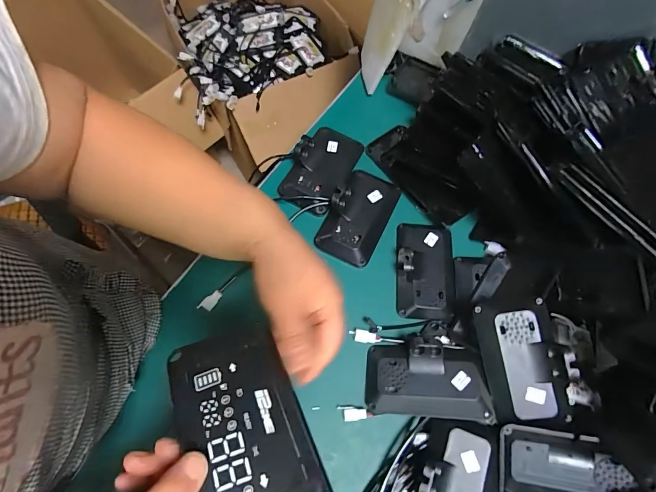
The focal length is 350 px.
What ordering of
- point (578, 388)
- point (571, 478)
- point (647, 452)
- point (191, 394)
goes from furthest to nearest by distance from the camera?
point (578, 388) > point (571, 478) > point (647, 452) > point (191, 394)

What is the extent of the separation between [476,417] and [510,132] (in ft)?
1.25

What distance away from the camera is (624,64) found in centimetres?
46.4

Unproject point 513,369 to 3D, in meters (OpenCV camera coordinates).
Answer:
(0.230, 0.154, 0.430)

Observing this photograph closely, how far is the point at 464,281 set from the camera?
52.8cm

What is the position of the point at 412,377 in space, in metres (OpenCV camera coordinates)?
(0.113, 0.174, 0.461)

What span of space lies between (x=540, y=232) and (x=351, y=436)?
40.4 cm

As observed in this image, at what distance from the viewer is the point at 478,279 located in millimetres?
522

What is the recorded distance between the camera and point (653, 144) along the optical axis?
1.670 ft

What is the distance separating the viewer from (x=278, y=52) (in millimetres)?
1094

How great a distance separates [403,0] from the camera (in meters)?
0.53

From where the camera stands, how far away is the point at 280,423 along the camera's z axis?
254 millimetres

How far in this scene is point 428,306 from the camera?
0.51 meters

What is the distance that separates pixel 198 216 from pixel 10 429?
0.19 meters

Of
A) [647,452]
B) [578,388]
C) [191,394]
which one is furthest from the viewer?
[578,388]

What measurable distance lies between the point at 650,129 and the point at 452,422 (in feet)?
1.63

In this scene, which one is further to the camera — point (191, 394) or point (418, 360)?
point (418, 360)

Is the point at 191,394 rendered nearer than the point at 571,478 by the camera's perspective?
Yes

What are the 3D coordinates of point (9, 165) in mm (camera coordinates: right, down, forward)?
(-212, -53, 230)

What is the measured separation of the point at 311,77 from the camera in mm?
1048

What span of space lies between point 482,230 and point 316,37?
3.020ft

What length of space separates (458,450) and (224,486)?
1.027ft
